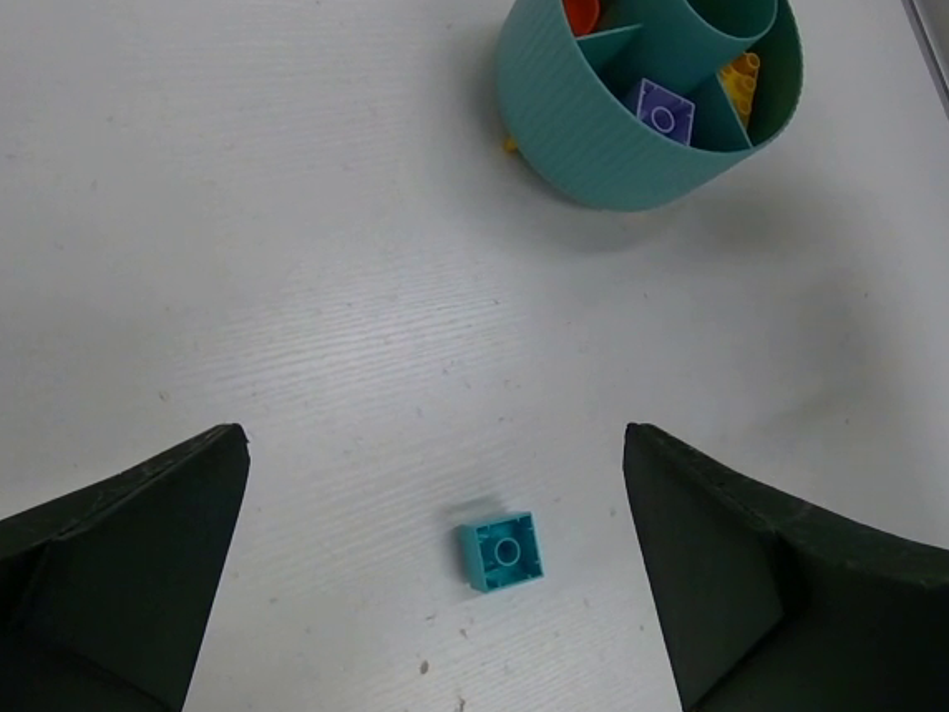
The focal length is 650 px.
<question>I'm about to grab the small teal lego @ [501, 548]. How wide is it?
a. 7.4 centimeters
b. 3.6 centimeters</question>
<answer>b</answer>
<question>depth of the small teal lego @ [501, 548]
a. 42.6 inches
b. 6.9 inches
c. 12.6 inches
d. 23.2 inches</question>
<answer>c</answer>
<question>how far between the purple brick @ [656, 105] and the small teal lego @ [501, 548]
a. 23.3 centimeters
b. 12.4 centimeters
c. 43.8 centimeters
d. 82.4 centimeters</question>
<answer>a</answer>
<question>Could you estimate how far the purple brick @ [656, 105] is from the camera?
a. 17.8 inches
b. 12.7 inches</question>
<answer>b</answer>
